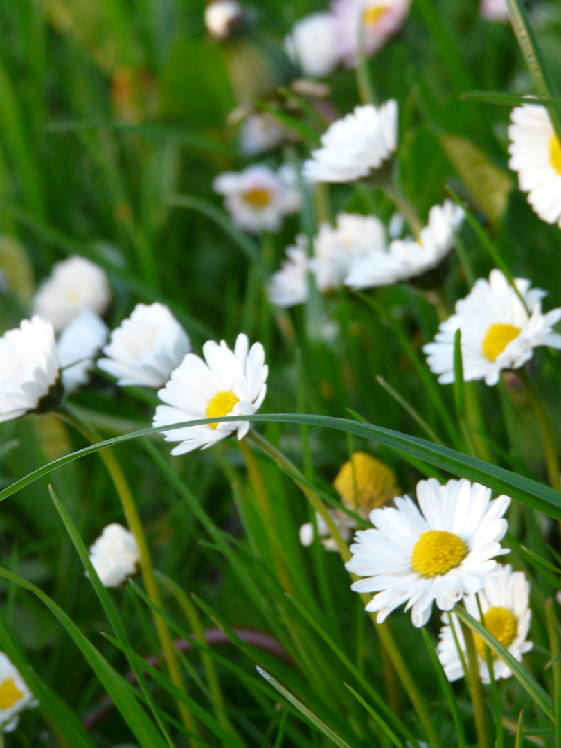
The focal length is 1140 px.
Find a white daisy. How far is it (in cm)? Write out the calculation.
Location: (429, 548)
Edge pixels: (358, 591), (508, 497)
Size in pixels = sqrt((508 - 358)**2 + (591 - 497)**2) = 177 px
Actual size ~ 2.0 cm
Depth = focal length * actual size / size in pixels = 1140 * 2.0 / 177 = 12.9 cm
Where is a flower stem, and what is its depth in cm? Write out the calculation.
Location: (143, 564)
Edge pixels: (71, 412), (197, 741)
Size in pixels = sqrt((197 - 71)**2 + (741 - 412)**2) = 352 px
Actual size ~ 4.7 cm
Depth = focal length * actual size / size in pixels = 1140 * 4.7 / 352 = 15.2 cm
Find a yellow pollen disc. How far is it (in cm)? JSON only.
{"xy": [365, 483], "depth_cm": 16.3}
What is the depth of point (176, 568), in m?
0.200
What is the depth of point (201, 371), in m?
0.141
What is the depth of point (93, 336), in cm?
19.4
